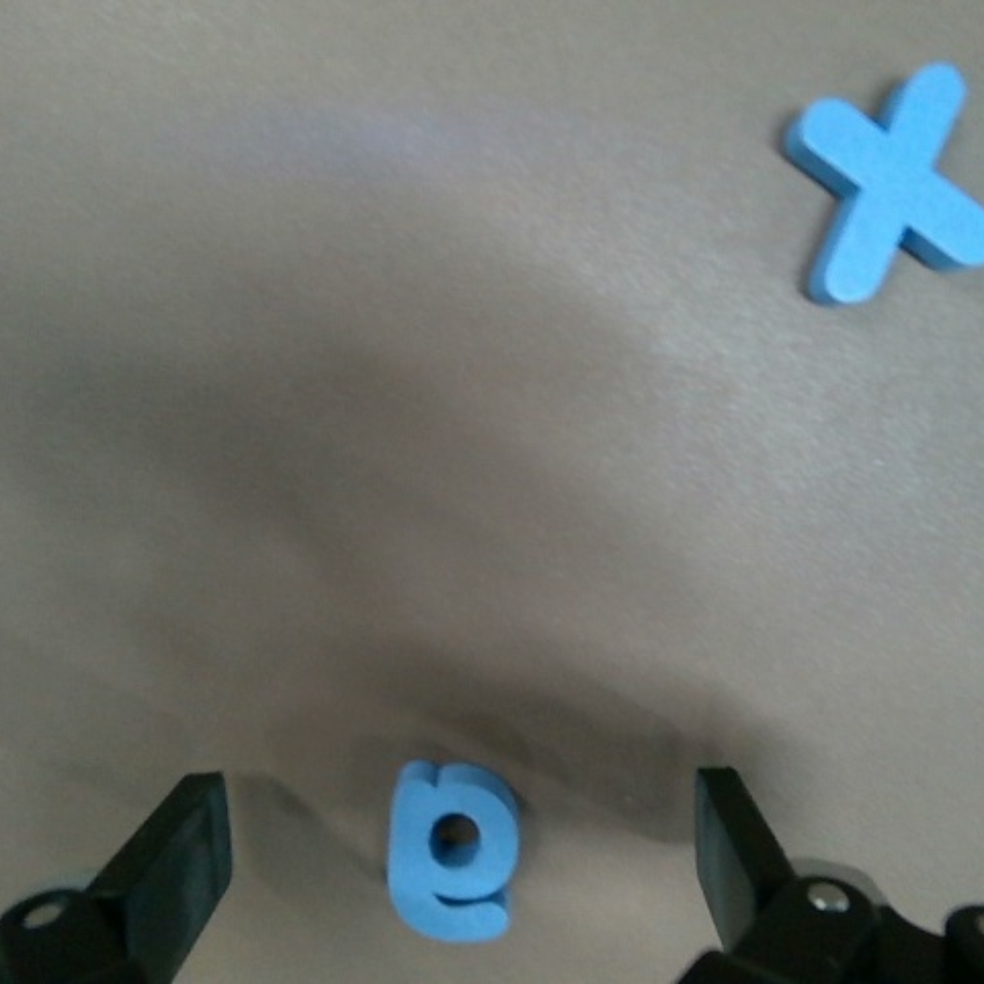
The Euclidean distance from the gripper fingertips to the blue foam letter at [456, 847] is 1.6cm.
